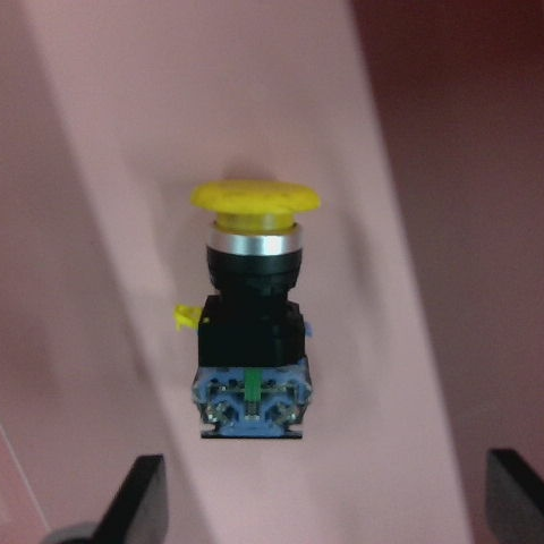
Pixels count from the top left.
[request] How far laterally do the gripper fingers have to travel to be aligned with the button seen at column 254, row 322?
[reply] Probably 2.0 centimeters to the left.
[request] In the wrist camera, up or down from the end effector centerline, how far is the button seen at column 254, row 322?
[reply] Should be 4.4 centimeters up.
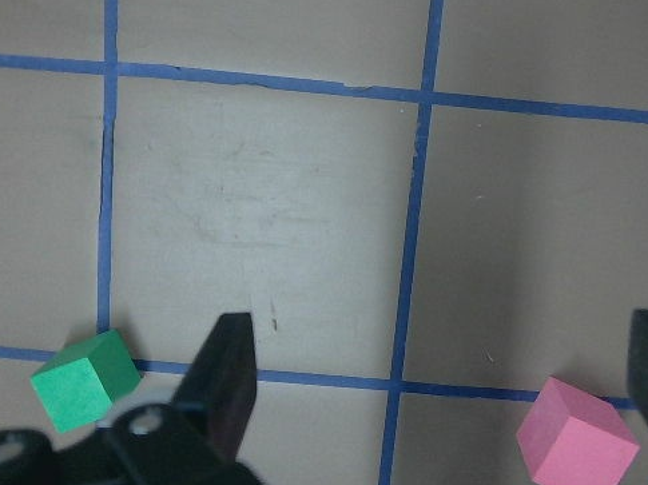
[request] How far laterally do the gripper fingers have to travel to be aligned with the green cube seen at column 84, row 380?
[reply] Probably 24.2 centimeters to the left.
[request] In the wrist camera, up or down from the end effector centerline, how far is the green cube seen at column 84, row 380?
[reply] Should be 16.8 centimeters down.
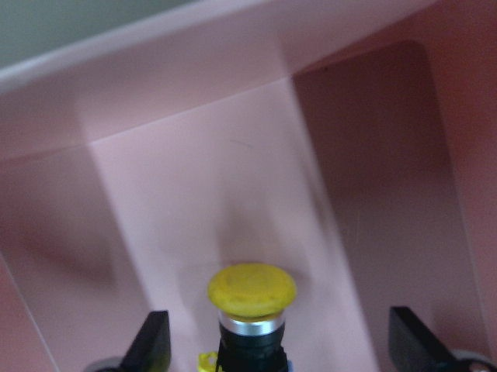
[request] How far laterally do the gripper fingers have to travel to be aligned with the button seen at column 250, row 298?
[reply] Probably 1.2 centimeters to the left.
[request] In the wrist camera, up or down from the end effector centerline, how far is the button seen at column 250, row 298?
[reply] Should be 1.5 centimeters up.
